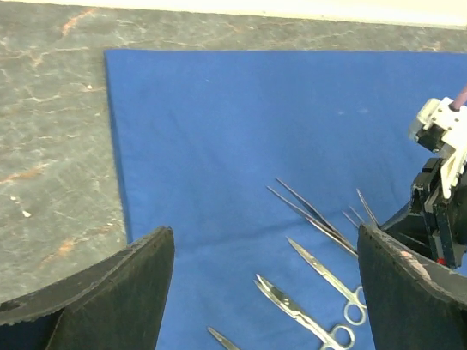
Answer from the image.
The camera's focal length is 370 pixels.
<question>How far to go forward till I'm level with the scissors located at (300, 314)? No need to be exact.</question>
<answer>3 in</answer>
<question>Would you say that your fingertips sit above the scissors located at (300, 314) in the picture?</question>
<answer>yes</answer>
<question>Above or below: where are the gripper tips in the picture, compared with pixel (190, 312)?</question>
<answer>above</answer>
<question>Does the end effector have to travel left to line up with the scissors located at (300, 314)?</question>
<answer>no</answer>
